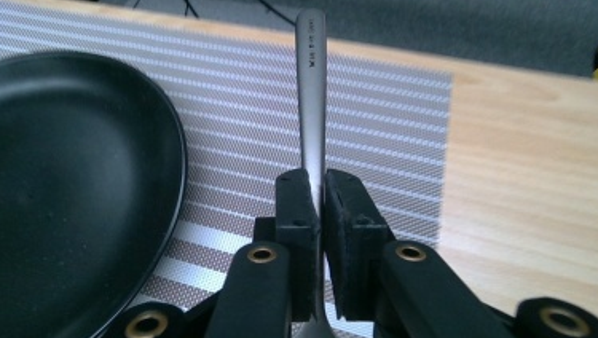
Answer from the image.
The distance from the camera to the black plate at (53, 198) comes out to 8.0 inches.
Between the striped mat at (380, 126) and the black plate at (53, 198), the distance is 8.2 inches.
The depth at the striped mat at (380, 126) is 9.1 inches.
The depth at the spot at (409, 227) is 7.8 inches.
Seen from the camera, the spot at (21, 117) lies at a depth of 8.9 inches.
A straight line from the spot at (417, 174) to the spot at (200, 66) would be 6.9 inches long.
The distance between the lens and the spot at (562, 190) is 8.2 inches.
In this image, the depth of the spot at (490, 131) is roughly 9.0 inches.
